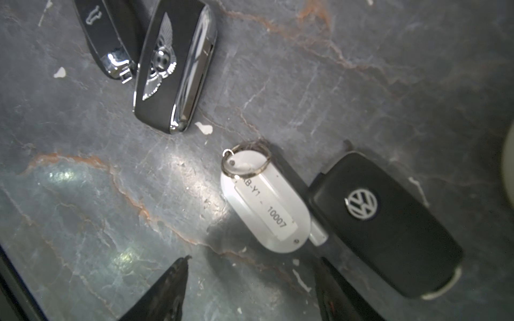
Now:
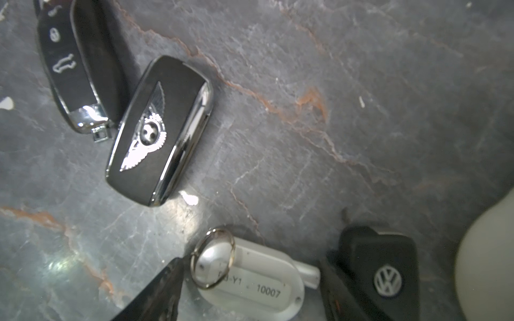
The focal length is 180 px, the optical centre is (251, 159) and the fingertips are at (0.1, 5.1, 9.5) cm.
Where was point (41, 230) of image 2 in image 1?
[93, 171]
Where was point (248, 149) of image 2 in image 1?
[254, 73]
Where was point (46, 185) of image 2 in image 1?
[93, 133]
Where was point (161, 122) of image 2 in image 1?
[170, 49]
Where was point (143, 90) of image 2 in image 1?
[154, 23]
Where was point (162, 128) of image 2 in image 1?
[172, 53]
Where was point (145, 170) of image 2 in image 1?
[162, 95]
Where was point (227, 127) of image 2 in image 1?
[232, 56]
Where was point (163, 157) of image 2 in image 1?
[176, 81]
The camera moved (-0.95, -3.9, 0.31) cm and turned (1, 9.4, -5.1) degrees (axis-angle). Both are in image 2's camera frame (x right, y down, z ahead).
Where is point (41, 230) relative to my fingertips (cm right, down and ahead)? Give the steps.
In image 1: (93, 171)
Lens distortion: small
With the camera's turn undone = (93, 171) rotated by (-1, -9.4, 5.1) degrees = (30, 158)
Disparity in y = 158 - 230 = -72 px
Pixels from centre = 158 - 159 = -1 px
Depth = (focal length × move down - pixels from centre × move ahead) / disparity = (180 × (-3.9) - (-1) × 0.31) / (-72) = (-702 - (-0.31)) / (-72) = -701.69 / (-72) = 9.7 cm
Right of the camera ≈ -11.3 cm
Down from the camera ≈ 3.6 cm
From the fingertips = (right, down, depth) - fingertips = (-11.3, 3.6, 9.7) - (0.1, 5.1, 9.5) = (-11.4, -1.5, 0.2) cm
Between the fingers? no
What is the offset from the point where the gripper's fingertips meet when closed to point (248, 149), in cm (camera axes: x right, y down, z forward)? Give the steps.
In image 1: (254, 73)
Lens distortion: small
With the camera's turn undone = (254, 73) rotated by (-1, -9.4, 5.1) degrees = (232, 76)
Disparity in y = 76 - 149 = -73 px
Pixels from centre = 76 - 159 = -83 px
Depth = (focal length × move down - pixels from centre × move ahead) / disparity = (180 × (-3.9) - (-83) × 0.31) / (-73) = (-702 - (-25.73)) / (-73) = -676.27 / (-73) = 9.3 cm
Right of the camera = (x - centre x) × depth / focal length = (248 - 251) × 9.3 / 180 = -0.2 cm
Down from the camera = (y - centre y) × depth / focal length = (149 - 159) × 9.3 / 180 = -0.5 cm
From the fingertips = (right, down, depth) - fingertips = (-0.2, -0.5, 9.3) - (0.1, 5.1, 9.5) = (-0.3, -5.6, -0.2) cm
Between the fingers? no
